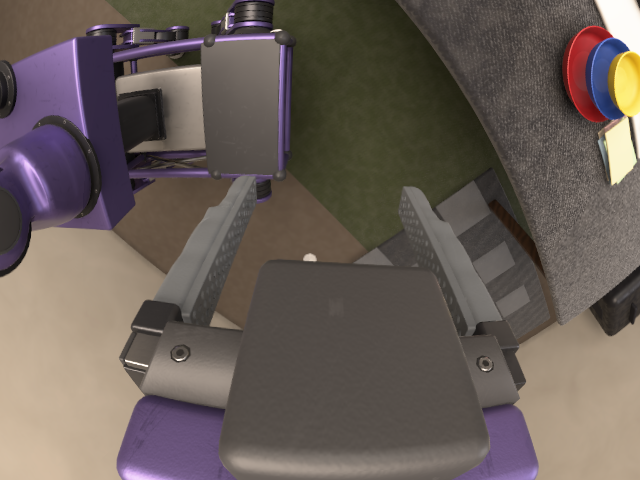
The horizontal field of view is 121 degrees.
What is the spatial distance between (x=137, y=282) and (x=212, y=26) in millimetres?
1301

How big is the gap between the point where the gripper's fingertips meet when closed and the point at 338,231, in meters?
1.263

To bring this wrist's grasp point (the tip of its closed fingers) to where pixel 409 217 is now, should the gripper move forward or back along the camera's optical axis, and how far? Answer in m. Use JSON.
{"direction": "back", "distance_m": 0.018}

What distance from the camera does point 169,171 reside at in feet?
2.156

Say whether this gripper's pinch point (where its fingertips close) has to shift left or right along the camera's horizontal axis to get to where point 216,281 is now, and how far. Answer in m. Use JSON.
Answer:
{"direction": "left", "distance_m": 0.042}

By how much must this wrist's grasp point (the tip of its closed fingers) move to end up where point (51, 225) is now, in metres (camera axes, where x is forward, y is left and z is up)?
(0.115, 0.349, -0.007)

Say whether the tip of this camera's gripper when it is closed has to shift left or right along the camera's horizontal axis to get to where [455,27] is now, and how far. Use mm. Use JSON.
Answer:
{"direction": "right", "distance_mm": 205}

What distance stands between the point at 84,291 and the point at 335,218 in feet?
4.150

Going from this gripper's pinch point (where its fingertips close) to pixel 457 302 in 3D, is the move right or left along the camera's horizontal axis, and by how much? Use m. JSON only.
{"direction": "right", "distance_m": 0.039}

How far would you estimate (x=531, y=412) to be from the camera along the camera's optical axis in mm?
1579

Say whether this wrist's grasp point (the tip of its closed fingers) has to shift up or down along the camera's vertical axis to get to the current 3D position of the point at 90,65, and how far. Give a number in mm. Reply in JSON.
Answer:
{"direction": "up", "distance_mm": 190}

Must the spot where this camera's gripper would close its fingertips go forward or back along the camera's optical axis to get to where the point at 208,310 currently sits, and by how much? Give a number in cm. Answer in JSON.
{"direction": "back", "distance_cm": 7.3}

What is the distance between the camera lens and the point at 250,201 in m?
0.153

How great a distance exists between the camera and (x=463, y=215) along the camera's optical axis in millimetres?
1331

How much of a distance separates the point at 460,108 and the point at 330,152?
0.578 m

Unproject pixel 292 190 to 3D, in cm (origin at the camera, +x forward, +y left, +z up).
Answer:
(130.9, 12.0, 21.6)

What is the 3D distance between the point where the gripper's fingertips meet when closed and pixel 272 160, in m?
0.512

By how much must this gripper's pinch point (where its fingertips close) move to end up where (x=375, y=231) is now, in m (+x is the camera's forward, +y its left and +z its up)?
(1.249, -0.257, 0.014)

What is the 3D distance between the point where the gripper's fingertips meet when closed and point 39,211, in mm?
321

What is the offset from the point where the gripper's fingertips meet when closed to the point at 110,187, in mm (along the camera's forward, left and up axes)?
(183, 298, 48)
